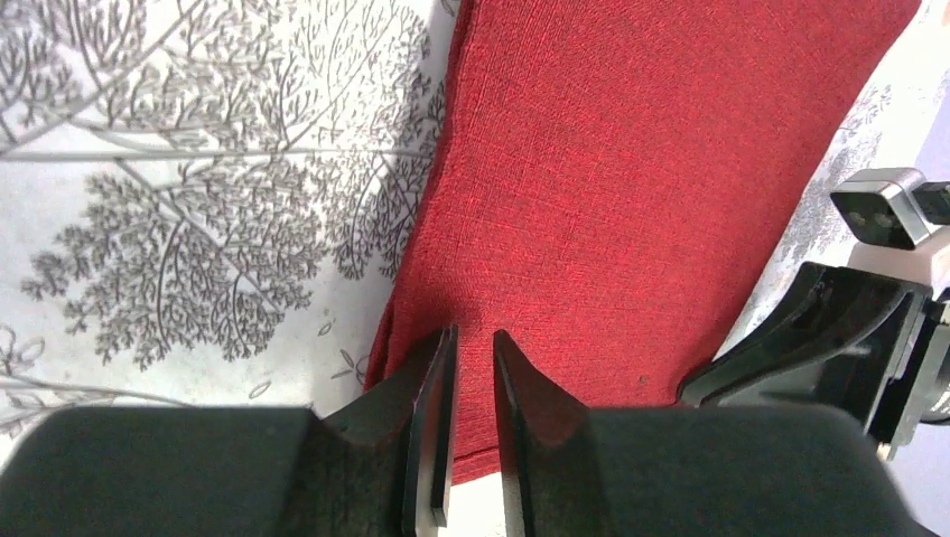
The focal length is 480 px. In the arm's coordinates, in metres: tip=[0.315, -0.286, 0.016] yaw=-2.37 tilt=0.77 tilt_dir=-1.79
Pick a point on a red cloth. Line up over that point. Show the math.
Red cloth: pixel (648, 111)
Where the gripper would land: (463, 329)
Gap right in the picture: about 0.078 m
Gap up in the picture: about 0.058 m
Picture right, in the arm's axes = (cos(yaw), sin(yaw)) = (cos(-2.37), sin(-2.37)) = (-0.717, -0.697)
Picture up, in the arm's axes = (-sin(yaw), cos(yaw)) = (0.697, -0.717)
Move = gap right * picture right + gap up * picture up = 0.078 * (-0.717, -0.697) + 0.058 * (0.697, -0.717) = (-0.015, -0.096) m
New position = tip + move = (0.315, -0.286) + (-0.015, -0.096) = (0.300, -0.382) m
Distance to move = sqrt((-0.015)^2 + (-0.096)^2) = 0.097 m
Lined up before moving (within 0.02 m)? 0.097 >= 0.02, so no
